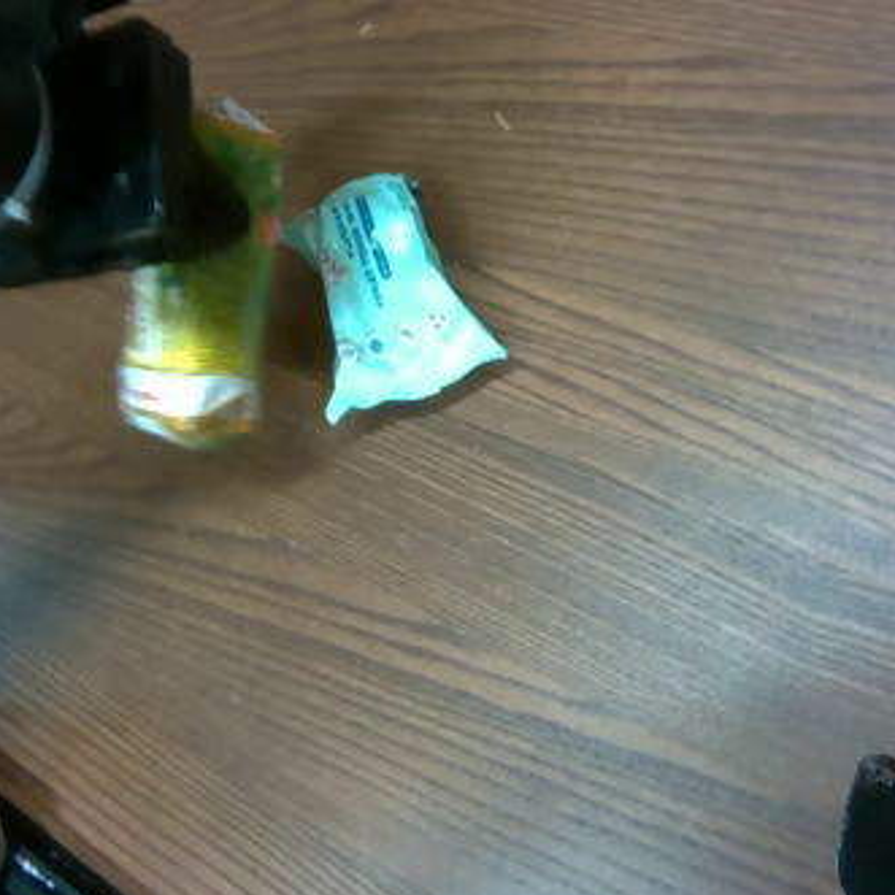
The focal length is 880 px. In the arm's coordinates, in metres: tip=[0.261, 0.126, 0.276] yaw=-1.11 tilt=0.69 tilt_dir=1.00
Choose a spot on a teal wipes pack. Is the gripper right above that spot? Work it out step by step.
Teal wipes pack: pixel (406, 328)
Spot straight below the gripper: (690, 665)
Gap right in the image ≈ -0.114 m
Gap up in the image ≈ 0.148 m
Image right, in the arm's axes = (cos(yaw), sin(yaw)) = (cos(-1.11), sin(-1.11)) = (0.445, -0.896)
Image up, in the arm's axes = (-sin(yaw), cos(yaw)) = (0.896, 0.445)
Move = gap right × image right + gap up × image up = -0.114 × (0.445, -0.896) + 0.148 × (0.896, 0.445) = (0.082, 0.168) m
New position = tip + move = (0.261, 0.126) + (0.082, 0.168) = (0.343, 0.294) m
Distance to move = √(0.082² + 0.168²) = 0.187 m
Lined up (within 0.02 m)? 0.187 ≥ 0.02, so no
